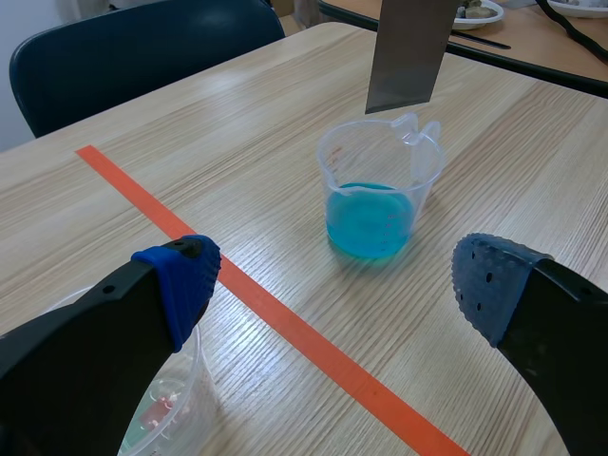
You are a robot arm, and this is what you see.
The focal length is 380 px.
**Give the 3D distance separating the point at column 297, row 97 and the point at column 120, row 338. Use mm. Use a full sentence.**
A string stretched from the point at column 297, row 97 to the point at column 120, row 338 would measure 479 millimetres.

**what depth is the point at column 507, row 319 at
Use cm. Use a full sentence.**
In camera coordinates, the point at column 507, row 319 has a depth of 9.8 centimetres.

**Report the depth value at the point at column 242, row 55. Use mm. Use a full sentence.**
In this image, the depth of the point at column 242, row 55 is roughly 607 millimetres.

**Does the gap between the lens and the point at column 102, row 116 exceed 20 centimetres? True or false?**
True.

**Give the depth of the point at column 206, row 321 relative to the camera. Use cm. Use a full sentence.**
The point at column 206, row 321 lies at roughly 27.7 centimetres from the camera.

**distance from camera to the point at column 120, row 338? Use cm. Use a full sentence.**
Along the camera's viewing axis, the point at column 120, row 338 is 8.2 centimetres out.

